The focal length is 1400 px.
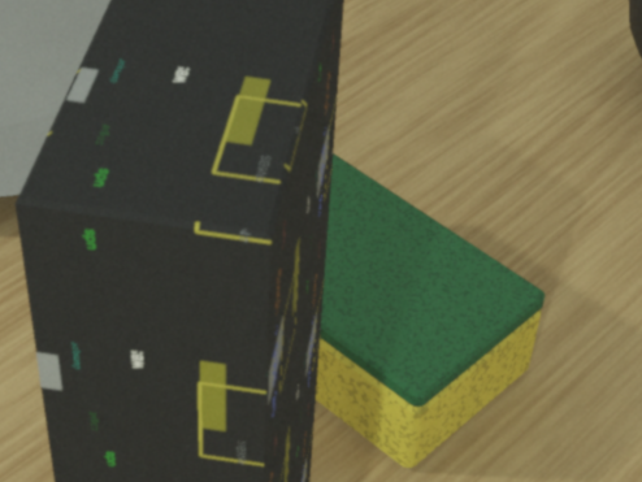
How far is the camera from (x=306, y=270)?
271mm

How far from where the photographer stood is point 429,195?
49.2 centimetres

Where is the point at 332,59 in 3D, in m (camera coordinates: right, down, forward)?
(0.002, -0.034, 0.262)

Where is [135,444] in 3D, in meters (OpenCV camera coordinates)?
(-0.032, 0.035, 0.243)

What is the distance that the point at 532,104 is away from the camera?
53.3cm

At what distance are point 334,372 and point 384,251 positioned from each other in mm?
41

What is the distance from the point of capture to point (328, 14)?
0.25 metres

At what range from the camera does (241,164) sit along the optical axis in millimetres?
215

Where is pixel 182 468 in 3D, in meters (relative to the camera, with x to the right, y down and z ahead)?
(-0.024, 0.040, 0.245)

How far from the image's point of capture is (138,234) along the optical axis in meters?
0.21

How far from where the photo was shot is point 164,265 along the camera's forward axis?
0.21 metres

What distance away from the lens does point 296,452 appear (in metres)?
0.31

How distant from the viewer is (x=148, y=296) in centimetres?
21.7
